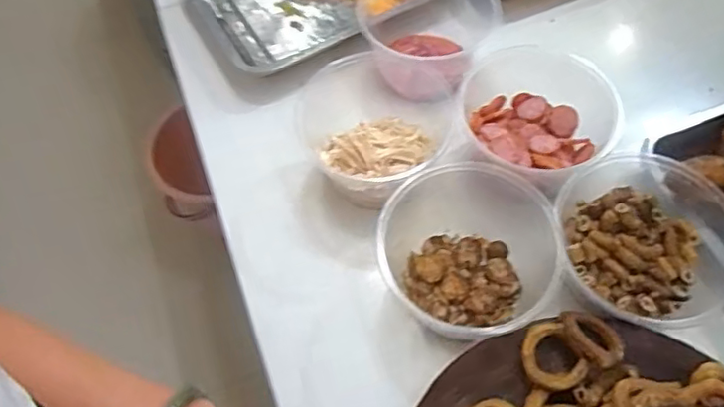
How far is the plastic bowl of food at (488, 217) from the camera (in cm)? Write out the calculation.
Edges: (376, 250), (562, 250)
Actual size ≈ 18.6 cm
Size in the image = 562 − 376 = 186 px
Focal length ≈ 600 px
Depth = focal length × actual size / size in the image = 600 × 18.6 / 186 = 60.0 cm
